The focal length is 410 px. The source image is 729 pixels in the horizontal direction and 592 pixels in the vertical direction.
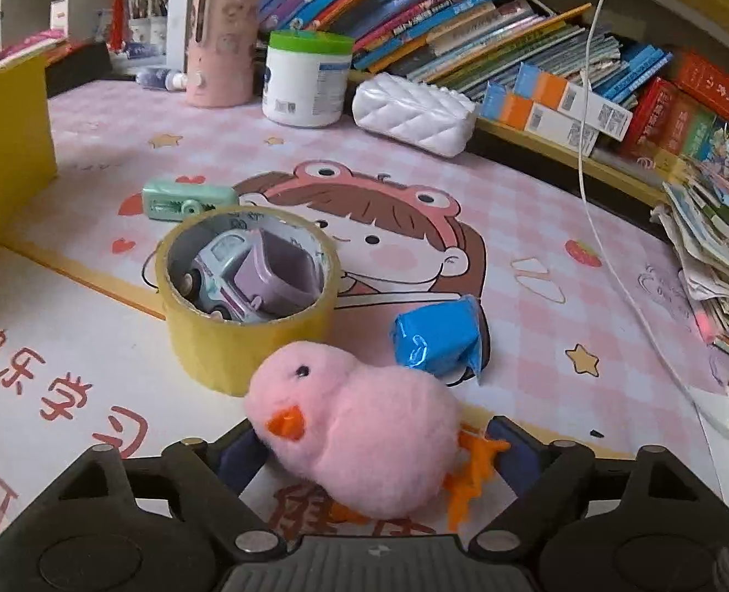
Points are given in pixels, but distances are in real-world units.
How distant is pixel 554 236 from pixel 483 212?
68mm

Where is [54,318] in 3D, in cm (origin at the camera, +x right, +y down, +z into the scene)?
(-17.0, 0.9, 17.8)

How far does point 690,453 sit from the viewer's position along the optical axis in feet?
0.59

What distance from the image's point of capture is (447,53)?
0.47m

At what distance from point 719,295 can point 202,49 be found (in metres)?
0.58

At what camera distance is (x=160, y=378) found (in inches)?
6.61

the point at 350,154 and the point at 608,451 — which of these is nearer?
the point at 608,451

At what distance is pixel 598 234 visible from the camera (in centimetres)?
36.3

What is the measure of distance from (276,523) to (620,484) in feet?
0.38

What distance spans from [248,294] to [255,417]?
58 mm

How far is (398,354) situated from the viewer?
194mm

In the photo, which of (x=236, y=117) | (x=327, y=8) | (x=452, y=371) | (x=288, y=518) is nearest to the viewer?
(x=288, y=518)

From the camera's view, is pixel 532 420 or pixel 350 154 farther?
pixel 350 154

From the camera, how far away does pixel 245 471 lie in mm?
109

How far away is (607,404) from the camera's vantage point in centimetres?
20.0

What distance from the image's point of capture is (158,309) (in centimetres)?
19.8

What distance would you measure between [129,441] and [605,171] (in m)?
0.52

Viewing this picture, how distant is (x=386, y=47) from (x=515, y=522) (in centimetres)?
56.6

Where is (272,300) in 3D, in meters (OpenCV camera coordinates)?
(-0.036, 0.001, 0.159)

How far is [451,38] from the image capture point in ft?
1.49

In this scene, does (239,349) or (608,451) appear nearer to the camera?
(239,349)

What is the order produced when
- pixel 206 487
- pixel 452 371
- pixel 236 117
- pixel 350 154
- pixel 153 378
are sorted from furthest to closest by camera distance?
pixel 236 117 > pixel 350 154 > pixel 452 371 > pixel 153 378 > pixel 206 487

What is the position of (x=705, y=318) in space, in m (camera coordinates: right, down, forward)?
(0.308, 0.014, 0.277)
